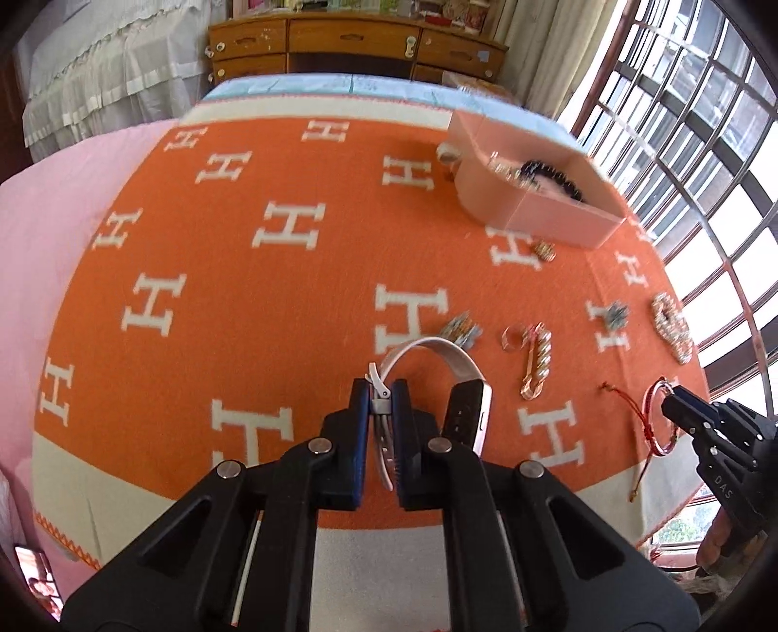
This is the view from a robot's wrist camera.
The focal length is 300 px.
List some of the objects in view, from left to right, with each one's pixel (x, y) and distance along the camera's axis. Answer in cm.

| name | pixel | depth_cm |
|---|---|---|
| orange blanket | [231, 298] | 16.6 |
| silver brooch | [461, 330] | 16.6 |
| pink plastic box | [496, 202] | 20.6 |
| black bead bracelet | [530, 169] | 27.1 |
| silver brooch | [615, 317] | 19.2 |

